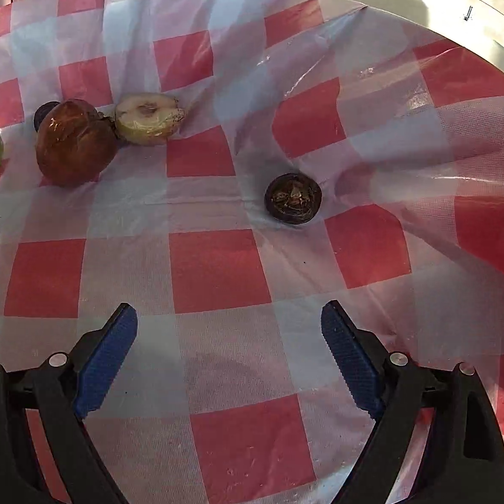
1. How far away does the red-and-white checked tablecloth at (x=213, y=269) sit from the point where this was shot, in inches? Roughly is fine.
6 inches.
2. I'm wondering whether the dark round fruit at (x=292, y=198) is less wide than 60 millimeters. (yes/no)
Yes.
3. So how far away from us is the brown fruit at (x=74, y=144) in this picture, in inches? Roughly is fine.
6 inches.
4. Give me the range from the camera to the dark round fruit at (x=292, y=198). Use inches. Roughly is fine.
7 inches.
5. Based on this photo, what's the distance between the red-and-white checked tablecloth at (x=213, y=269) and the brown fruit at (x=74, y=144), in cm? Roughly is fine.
12 centimeters.
